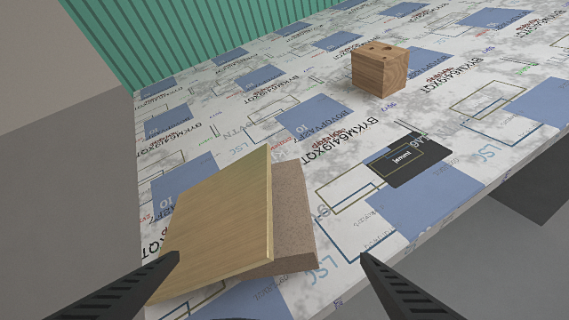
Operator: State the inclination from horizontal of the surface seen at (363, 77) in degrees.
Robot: 90
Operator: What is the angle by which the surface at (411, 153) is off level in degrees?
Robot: 0
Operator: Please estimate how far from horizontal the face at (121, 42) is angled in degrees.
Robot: 90
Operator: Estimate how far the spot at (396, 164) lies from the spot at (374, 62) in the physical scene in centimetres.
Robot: 16.7
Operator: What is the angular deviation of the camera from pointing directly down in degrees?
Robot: 47
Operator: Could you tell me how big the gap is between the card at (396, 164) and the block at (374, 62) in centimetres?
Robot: 8.9
